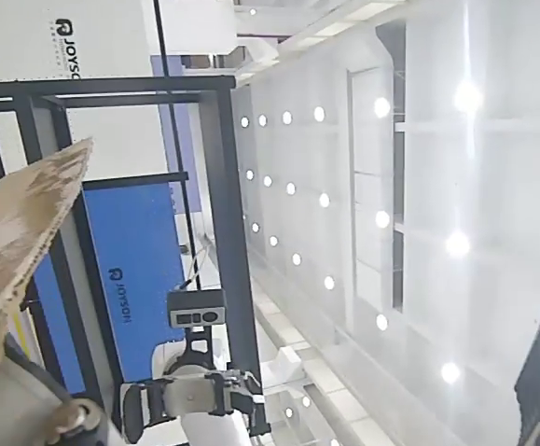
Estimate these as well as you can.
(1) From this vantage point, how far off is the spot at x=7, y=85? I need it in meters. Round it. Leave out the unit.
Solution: 0.8
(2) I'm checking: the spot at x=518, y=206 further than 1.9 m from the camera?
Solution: Yep
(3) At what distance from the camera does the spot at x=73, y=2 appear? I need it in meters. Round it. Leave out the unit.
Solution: 2.7
